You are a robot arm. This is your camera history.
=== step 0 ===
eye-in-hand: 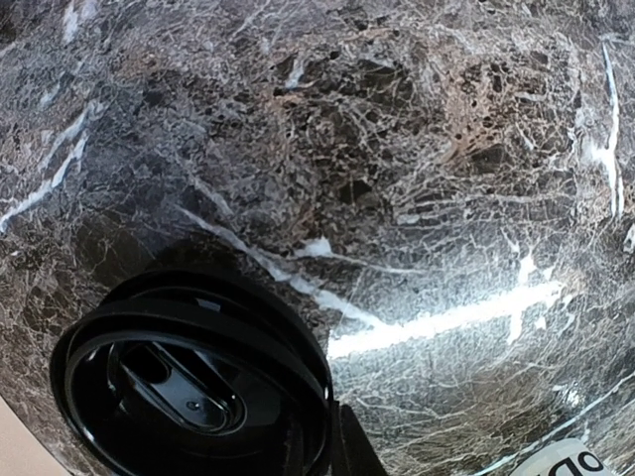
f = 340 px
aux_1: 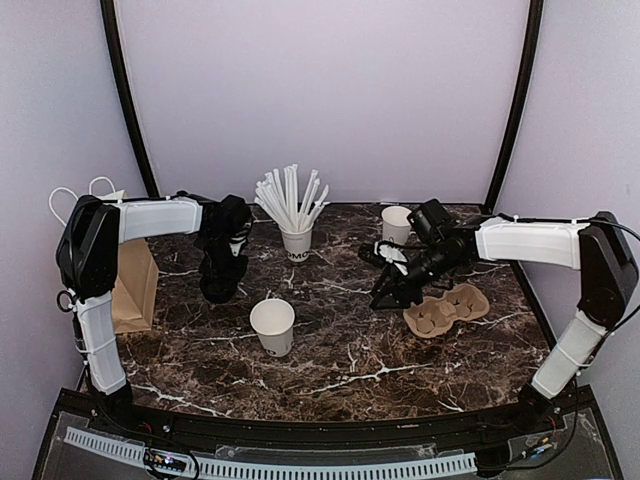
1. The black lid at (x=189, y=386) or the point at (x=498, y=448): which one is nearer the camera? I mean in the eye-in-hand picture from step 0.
the black lid at (x=189, y=386)
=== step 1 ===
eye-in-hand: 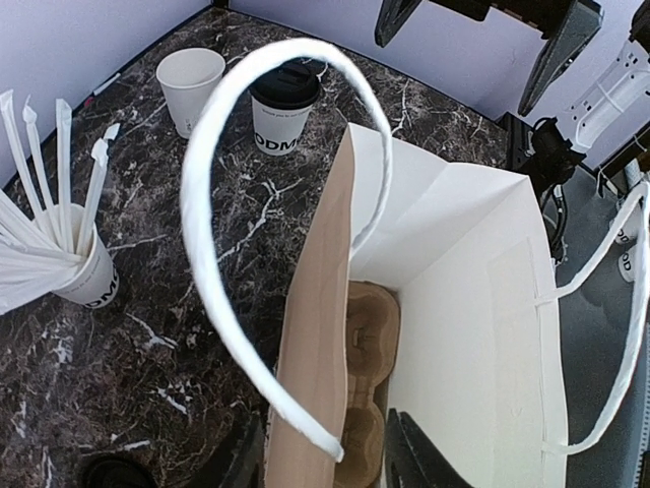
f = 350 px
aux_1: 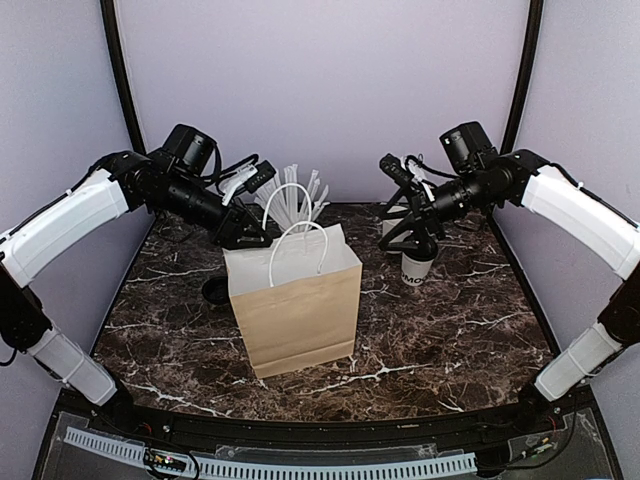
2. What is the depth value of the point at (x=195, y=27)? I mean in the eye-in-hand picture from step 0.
approx. 9.1 centimetres
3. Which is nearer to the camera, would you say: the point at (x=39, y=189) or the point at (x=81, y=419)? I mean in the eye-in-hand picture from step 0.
the point at (x=81, y=419)
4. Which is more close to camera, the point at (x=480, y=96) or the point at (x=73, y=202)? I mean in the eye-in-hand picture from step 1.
the point at (x=73, y=202)
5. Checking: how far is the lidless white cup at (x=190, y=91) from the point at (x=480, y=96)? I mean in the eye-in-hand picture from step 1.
approx. 61.6 centimetres
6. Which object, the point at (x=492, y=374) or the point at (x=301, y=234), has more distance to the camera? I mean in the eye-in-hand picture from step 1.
the point at (x=301, y=234)
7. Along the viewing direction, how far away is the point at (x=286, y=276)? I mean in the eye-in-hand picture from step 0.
approx. 11.3 centimetres
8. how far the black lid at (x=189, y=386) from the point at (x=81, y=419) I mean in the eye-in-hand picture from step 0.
approx. 4.1 centimetres
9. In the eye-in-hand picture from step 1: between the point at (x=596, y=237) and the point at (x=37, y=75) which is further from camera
the point at (x=596, y=237)
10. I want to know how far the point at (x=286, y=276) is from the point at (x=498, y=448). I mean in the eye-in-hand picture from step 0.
approx. 15.0 centimetres
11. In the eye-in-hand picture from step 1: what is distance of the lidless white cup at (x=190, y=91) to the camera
approx. 37.4 centimetres
